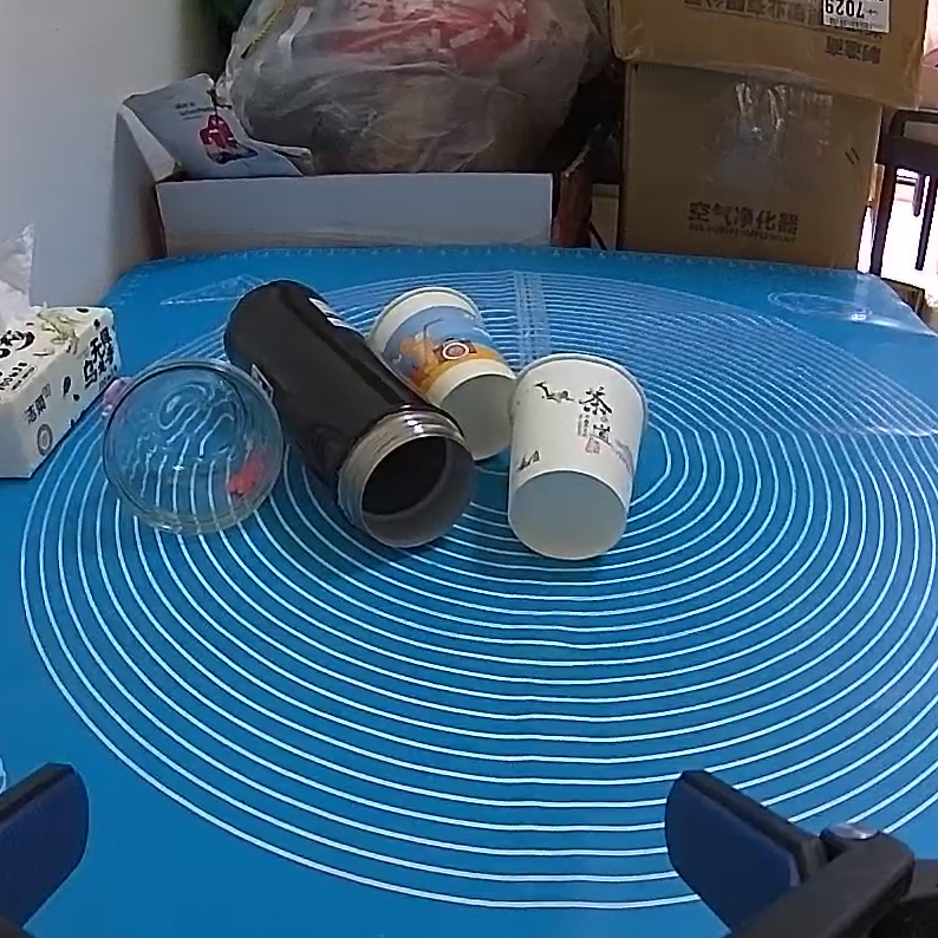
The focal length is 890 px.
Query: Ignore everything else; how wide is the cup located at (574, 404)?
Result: 5.2 centimeters
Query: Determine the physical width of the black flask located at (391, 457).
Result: 5.6 centimeters
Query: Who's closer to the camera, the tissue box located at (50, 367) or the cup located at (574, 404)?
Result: the cup
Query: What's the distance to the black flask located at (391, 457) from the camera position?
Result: 37.3 centimeters
